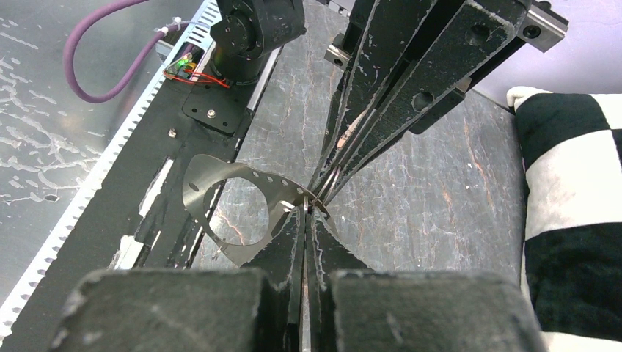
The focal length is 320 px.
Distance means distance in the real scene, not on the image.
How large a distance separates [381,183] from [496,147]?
30.2 cm

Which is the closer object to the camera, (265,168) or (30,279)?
(30,279)

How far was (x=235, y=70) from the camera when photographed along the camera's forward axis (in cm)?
39.8

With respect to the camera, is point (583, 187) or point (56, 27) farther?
point (583, 187)

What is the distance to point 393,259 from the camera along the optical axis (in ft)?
1.430

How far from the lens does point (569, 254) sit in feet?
1.454

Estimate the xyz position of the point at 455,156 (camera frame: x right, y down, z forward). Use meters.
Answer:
(0.259, -0.036, 0.558)

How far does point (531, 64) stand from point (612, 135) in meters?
0.258

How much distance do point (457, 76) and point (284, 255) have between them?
0.320 feet

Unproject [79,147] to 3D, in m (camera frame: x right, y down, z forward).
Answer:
(-0.243, -0.032, 0.332)

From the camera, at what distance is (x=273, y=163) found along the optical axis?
1.363 ft

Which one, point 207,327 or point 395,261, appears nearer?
point 207,327

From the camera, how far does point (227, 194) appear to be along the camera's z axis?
379 mm

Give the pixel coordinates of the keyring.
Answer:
(220, 192)

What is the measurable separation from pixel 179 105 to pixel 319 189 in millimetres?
293

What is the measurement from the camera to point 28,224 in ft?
0.962

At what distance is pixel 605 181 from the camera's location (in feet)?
1.453

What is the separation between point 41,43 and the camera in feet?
1.156
